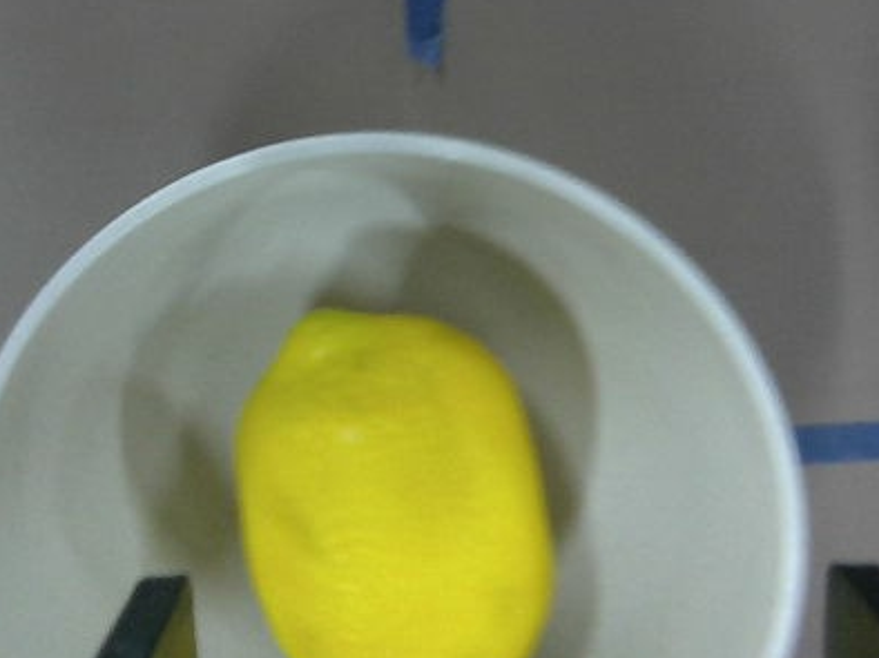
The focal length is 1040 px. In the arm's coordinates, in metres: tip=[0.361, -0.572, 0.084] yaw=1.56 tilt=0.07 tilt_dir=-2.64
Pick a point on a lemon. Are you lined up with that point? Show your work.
Lemon: at (384, 460)
Going straight down, the gripper lands at: (496, 516)
Offset right in the picture ≈ -0.021 m
Offset up in the picture ≈ 0.012 m
Picture right, in the arm's axes = (cos(yaw), sin(yaw)) = (cos(1.56), sin(1.56)) = (0.011, 1.000)
Picture up, in the arm's axes = (-sin(yaw), cos(yaw)) = (-1.000, 0.011)
Move = offset right × picture right + offset up × picture up = -0.021 × (0.011, 1.000) + 0.012 × (-1.000, 0.011) = (-0.012, -0.021) m
Goal = tip + move = (0.361, -0.572) + (-0.012, -0.021) = (0.349, -0.593) m
Length of the move = √((-0.012)² + (-0.021)²) = 0.024 m
Lined up (within 0.02 m)? 0.024 ≥ 0.02, so no
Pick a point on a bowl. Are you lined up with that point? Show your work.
Bowl: at (97, 456)
Going straight down, the gripper lands at: (496, 516)
Offset right in the picture ≈ -0.085 m
Offset up in the picture ≈ 0.006 m
Picture right, in the arm's axes = (cos(yaw), sin(yaw)) = (cos(1.56), sin(1.56)) = (0.011, 1.000)
Picture up, in the arm's axes = (-sin(yaw), cos(yaw)) = (-1.000, 0.011)
Move = offset right × picture right + offset up × picture up = -0.085 × (0.011, 1.000) + 0.006 × (-1.000, 0.011) = (-0.007, -0.085) m
Goal = tip + move = (0.361, -0.572) + (-0.007, -0.085) = (0.354, -0.657) m
Length of the move = √((-0.007)² + (-0.085)²) = 0.085 m
Lined up (within 0.02 m)? 0.085 ≥ 0.02, so no
